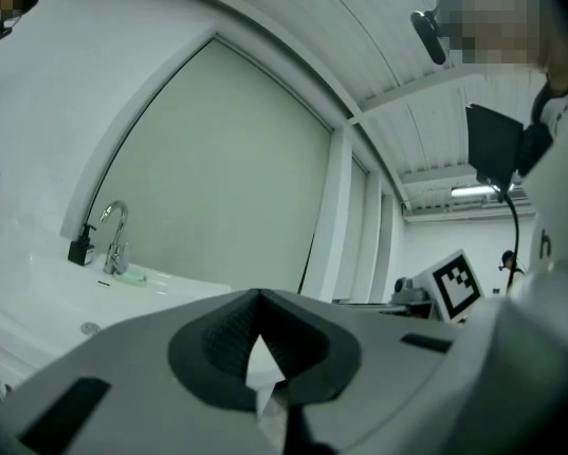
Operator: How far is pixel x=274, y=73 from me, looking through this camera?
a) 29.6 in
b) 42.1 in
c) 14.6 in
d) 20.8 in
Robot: b
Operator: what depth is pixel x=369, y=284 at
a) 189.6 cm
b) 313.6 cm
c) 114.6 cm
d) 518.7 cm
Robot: a
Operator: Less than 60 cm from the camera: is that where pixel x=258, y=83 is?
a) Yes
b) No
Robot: b
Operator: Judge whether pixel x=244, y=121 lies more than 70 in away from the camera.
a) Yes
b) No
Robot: b
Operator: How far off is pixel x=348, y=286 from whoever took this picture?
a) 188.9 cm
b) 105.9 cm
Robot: a
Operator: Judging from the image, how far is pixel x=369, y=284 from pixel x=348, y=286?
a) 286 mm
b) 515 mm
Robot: a
